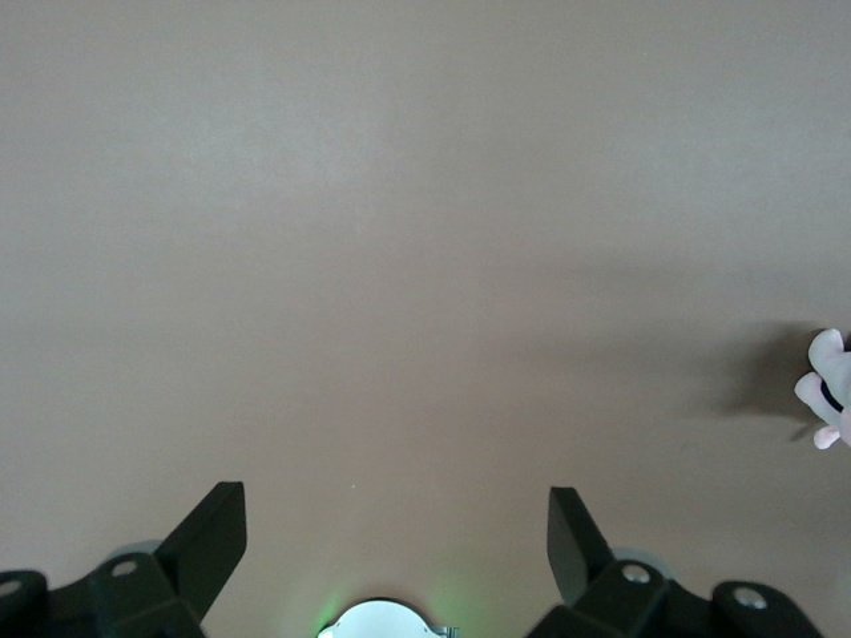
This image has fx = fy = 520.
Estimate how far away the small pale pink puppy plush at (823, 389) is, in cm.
62.8
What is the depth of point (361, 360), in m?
0.63
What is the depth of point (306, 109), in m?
0.57
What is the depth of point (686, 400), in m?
0.63
